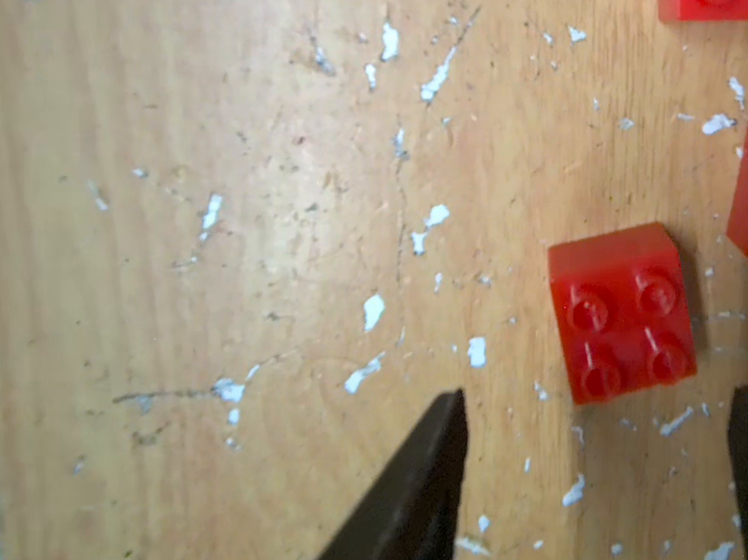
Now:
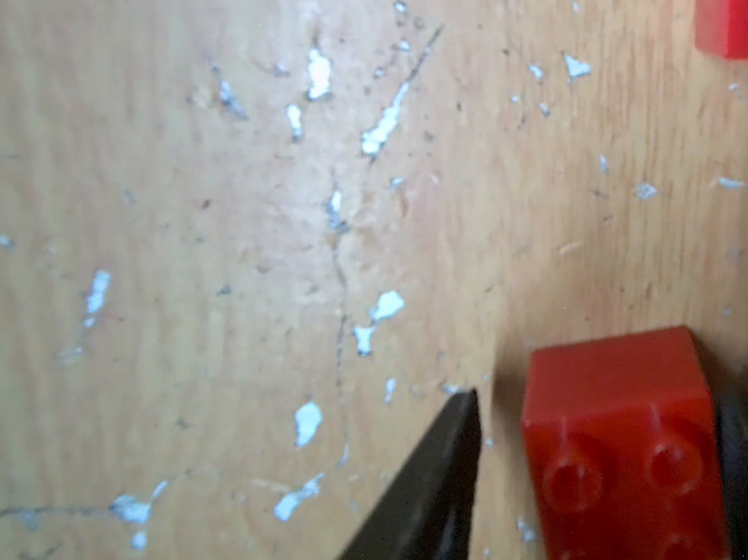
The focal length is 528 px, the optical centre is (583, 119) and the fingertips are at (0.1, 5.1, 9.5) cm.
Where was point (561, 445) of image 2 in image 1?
[577, 290]
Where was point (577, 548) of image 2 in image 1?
[592, 364]
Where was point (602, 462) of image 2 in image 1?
[606, 299]
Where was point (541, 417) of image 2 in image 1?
[560, 276]
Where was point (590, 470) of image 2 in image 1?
[599, 304]
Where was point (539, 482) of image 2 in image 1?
[563, 315]
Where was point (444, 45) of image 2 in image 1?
[481, 19]
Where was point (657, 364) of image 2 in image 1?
[639, 242]
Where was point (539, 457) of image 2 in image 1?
[561, 299]
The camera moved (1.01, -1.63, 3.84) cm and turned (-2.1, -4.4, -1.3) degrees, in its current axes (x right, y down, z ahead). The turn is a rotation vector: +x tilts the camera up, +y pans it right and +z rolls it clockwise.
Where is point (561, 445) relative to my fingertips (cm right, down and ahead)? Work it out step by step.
Same point in image 1: (577, 290)
Lens distortion: small
Without the rotation = (577, 290) rotated by (2.1, 4.4, 1.3) degrees = (614, 269)
Shift in y = 269 − 445 = -176 px
Pixels from centre = 269 − 119 = 150 px
Depth = (focal length × move down − pixels from centre × move ahead) ÷ shift = (528 × (-1.63) − 150 × 3.84) ÷ (-176) = (-860.64 − 576) ÷ (-176) = -1436.64 ÷ (-176) = 8.2 cm
Right of the camera ≈ -0.3 cm
Down from the camera ≈ 4.7 cm
Offset = (right, down, depth) − fingertips = (-0.3, 4.7, 8.2) − (0.1, 5.1, 9.5) = (-0.4, -0.4, -1.3) cm
Between the fingers? yes
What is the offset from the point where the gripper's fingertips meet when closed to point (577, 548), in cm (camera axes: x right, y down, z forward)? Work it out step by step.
Same point in image 1: (592, 364)
Lens distortion: small
Without the rotation = (592, 364) rotated by (2.1, 4.4, 1.3) degrees = (627, 342)
Shift in y = 342 − 548 = -206 px
Pixels from centre = 342 − 119 = 223 px
Depth = (focal length × move down − pixels from centre × move ahead) ÷ shift = (528 × (-1.63) − 223 × 3.84) ÷ (-206) = (-860.64 − 856.32) ÷ (-206) = -1716.96 ÷ (-206) = 8.3 cm
Right of the camera ≈ -0.1 cm
Down from the camera ≈ 6.3 cm
Offset = (right, down, depth) − fingertips = (-0.1, 6.3, 8.3) − (0.1, 5.1, 9.5) = (-0.2, 1.2, -1.2) cm
Between the fingers? yes
